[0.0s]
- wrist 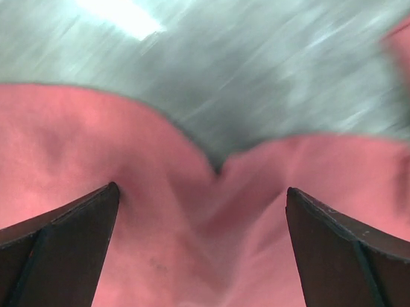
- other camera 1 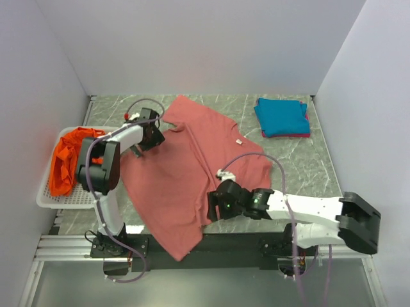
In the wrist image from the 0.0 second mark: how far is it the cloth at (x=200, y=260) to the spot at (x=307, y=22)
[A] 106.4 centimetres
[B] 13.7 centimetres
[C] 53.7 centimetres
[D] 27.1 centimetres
B
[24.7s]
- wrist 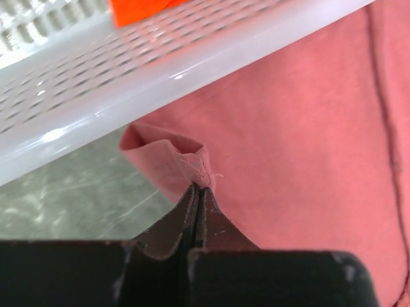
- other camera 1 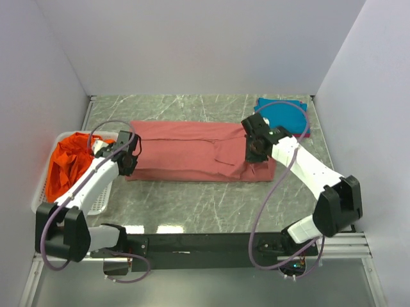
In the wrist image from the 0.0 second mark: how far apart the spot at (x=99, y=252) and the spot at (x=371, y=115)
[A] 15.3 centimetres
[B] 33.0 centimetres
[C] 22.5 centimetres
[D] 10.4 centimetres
A
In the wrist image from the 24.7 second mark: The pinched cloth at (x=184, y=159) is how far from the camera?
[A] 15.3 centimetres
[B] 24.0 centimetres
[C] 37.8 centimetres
A
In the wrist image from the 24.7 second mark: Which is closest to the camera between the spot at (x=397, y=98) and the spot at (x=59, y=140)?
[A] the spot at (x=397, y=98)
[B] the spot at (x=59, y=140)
B
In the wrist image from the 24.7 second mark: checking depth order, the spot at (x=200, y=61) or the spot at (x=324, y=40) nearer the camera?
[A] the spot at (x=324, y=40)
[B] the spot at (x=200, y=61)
B
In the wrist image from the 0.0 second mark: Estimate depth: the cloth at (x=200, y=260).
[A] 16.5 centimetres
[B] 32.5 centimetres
A
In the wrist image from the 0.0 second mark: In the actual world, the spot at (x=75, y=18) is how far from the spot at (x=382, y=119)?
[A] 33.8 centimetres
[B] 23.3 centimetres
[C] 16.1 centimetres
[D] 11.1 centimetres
C
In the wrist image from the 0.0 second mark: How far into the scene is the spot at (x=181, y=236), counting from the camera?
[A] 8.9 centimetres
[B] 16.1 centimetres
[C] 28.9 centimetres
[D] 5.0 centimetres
B
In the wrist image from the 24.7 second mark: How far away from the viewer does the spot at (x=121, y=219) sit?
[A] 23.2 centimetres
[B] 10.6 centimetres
A
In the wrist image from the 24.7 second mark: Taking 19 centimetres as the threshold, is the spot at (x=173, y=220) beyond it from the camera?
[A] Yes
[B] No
B
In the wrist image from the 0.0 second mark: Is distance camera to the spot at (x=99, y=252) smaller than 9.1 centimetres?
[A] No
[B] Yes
A
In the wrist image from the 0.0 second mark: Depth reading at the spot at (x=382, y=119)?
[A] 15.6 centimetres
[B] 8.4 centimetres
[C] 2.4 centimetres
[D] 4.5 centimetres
A
